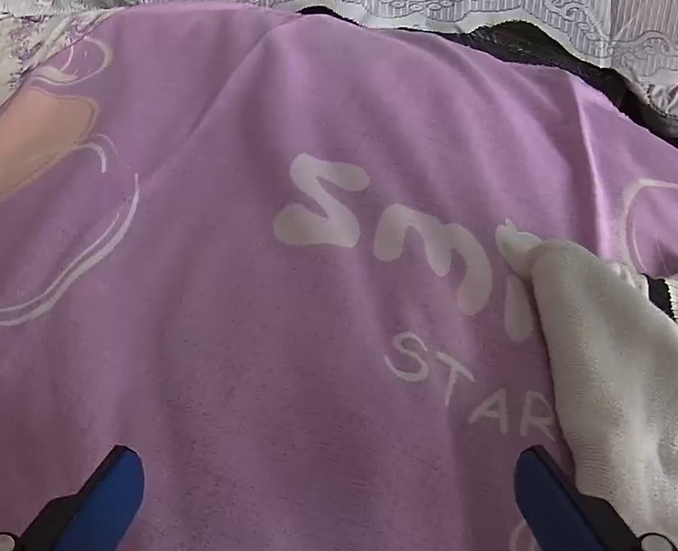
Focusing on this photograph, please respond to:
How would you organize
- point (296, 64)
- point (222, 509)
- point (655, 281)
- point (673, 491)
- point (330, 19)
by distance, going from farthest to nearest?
point (330, 19), point (296, 64), point (655, 281), point (673, 491), point (222, 509)

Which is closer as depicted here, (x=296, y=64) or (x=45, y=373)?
(x=45, y=373)

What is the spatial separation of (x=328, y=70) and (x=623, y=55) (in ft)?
1.155

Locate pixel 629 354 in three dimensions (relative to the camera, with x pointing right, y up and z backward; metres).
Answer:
(0.141, -0.034, -0.185)

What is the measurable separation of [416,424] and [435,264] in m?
0.080

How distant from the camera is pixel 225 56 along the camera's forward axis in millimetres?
320

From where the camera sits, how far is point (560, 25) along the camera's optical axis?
40.2cm

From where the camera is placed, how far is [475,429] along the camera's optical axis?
0.161 meters

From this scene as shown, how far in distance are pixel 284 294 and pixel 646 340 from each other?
0.591 feet

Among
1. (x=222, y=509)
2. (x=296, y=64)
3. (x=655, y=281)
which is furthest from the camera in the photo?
(x=296, y=64)

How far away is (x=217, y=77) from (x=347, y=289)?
21.0 cm

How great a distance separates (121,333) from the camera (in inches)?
6.21

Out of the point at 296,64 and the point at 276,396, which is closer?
the point at 276,396

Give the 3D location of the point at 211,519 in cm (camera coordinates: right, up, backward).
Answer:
(-3.8, -7.2, -11.7)

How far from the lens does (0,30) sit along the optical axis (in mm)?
451

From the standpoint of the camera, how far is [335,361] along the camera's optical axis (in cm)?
16.1

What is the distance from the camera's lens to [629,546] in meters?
0.063

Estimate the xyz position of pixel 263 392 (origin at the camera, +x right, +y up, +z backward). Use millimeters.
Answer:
(-26, -40, -149)

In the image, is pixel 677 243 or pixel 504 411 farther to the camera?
pixel 677 243

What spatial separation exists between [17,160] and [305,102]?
0.638 ft

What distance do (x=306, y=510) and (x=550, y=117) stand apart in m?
0.335

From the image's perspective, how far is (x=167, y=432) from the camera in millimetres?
134

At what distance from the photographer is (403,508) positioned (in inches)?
5.09
